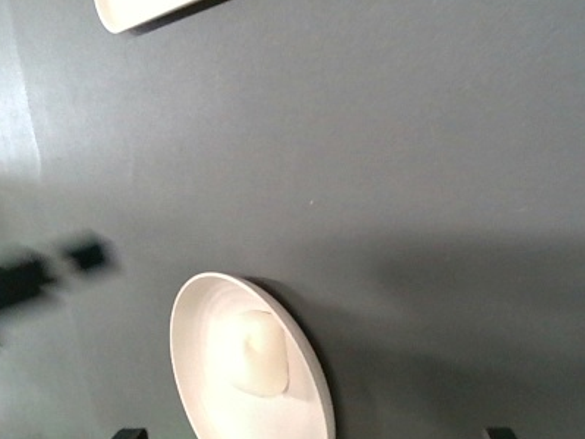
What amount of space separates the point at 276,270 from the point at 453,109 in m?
0.187

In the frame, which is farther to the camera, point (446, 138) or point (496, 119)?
point (446, 138)

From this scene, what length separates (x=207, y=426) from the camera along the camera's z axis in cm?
50.3

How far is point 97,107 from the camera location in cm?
57.2

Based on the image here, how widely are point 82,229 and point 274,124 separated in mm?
358

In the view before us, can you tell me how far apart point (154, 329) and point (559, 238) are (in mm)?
428

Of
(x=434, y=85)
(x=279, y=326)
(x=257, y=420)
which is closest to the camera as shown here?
(x=434, y=85)

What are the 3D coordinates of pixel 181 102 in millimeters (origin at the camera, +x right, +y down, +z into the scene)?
(-88, -93, 466)

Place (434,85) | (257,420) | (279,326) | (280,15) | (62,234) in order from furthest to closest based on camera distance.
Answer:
(62,234) → (257,420) → (279,326) → (280,15) → (434,85)

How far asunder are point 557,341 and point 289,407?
8.82 inches

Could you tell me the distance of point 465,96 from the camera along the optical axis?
0.280m

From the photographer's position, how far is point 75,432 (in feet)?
2.723

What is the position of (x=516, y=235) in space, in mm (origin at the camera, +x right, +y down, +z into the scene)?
(111, 8, 273)

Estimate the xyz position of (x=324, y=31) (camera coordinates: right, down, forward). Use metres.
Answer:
(0.020, -0.111, 0.341)

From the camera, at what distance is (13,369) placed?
1001 millimetres

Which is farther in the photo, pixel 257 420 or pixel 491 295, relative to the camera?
pixel 257 420

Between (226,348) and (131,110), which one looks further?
(131,110)

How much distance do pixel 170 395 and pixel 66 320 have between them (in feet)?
0.806

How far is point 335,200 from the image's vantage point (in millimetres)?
361

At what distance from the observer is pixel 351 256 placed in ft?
1.178

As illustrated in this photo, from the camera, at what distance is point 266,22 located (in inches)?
14.83

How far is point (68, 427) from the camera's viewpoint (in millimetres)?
853

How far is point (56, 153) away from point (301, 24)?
41.6 centimetres
